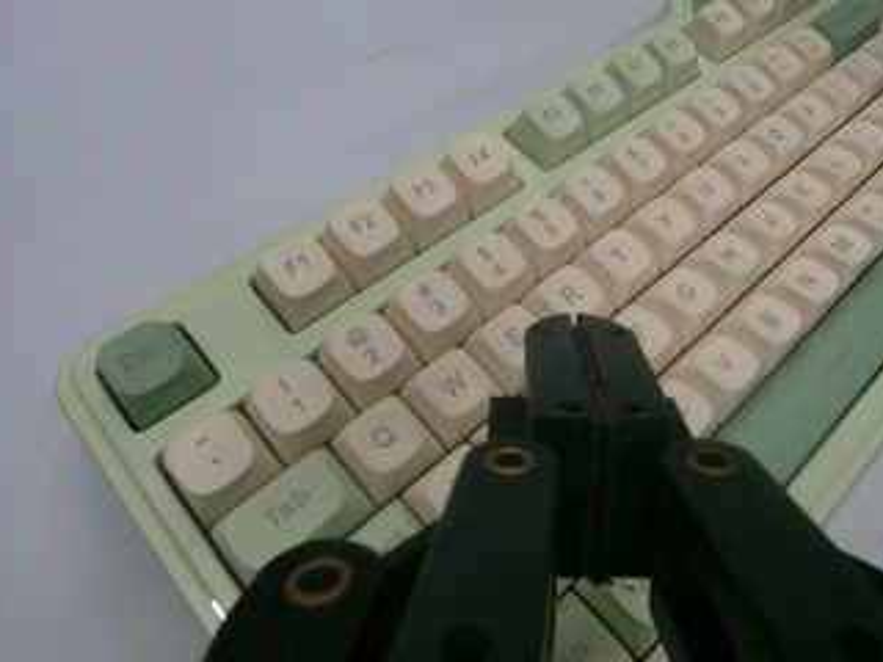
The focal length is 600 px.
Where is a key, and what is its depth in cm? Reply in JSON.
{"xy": [387, 445], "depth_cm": 12.6}
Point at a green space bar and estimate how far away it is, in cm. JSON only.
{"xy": [785, 420], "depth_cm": 13.8}
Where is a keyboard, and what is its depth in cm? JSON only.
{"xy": [776, 188], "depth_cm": 17.8}
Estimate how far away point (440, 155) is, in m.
0.174
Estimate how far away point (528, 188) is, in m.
0.173
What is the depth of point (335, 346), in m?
0.133
